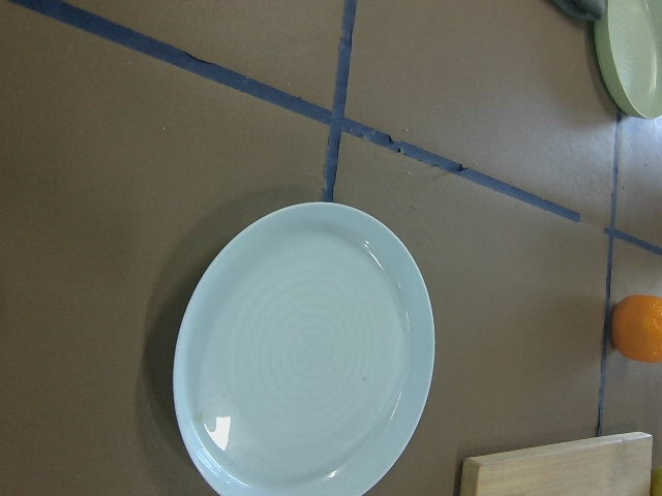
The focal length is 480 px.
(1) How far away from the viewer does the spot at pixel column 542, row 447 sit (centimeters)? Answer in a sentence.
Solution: The spot at pixel column 542, row 447 appears at a camera distance of 45.3 centimetres.
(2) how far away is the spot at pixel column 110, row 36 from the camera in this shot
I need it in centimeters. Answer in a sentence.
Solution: The spot at pixel column 110, row 36 is at a depth of 24.1 centimetres.
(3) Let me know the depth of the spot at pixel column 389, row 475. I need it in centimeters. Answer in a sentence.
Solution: From the viewpoint of this photo, the spot at pixel column 389, row 475 is 34.7 centimetres away.
